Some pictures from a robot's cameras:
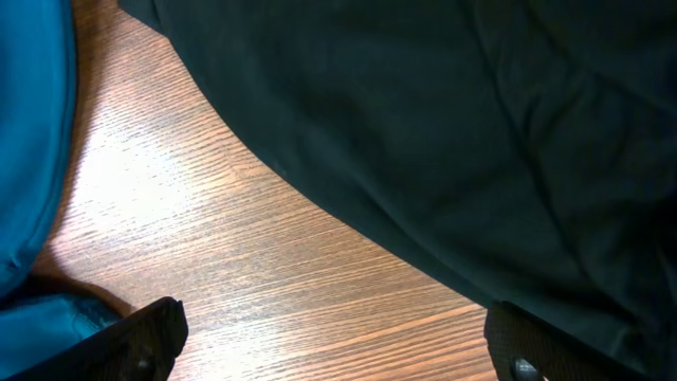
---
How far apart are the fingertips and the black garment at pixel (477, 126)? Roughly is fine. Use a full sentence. Distance from the claw tips to the black garment at pixel (477, 126) is estimated at 149 millimetres.
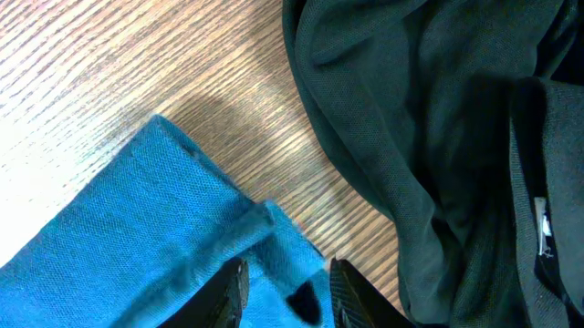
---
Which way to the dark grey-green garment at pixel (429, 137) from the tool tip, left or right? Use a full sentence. In this image, the dark grey-green garment at pixel (429, 137) sits on the gripper's right.
